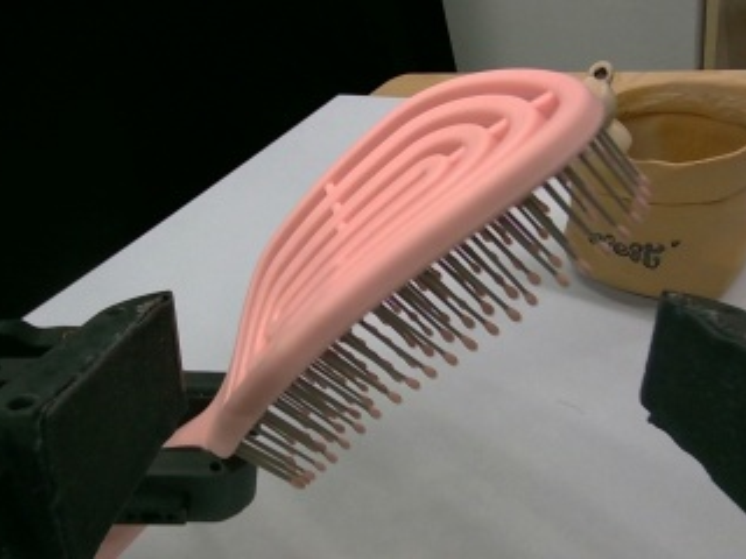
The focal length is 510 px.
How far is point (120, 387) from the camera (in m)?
0.07
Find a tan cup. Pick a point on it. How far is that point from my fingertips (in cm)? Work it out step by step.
Where the fingertips would meet: at (405, 308), depth: about 11.2 cm
Tan cup: at (705, 124), depth: about 22.8 cm
Ahead = object depth - fingertip depth = 22.8 - 11.2 = 11.6 cm
Right of the fingertips: about 14.5 cm
Down from the fingertips: about -7.7 cm
Total distance = sqrt(ahead^2 + right^2 + down^2) = sqrt(11.6^2 + 14.5^2 + (-7.7)^2) = 20.1 cm
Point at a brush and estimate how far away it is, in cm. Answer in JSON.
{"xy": [416, 248], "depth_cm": 8.7}
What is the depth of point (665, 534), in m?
0.17
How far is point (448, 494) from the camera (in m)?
0.20
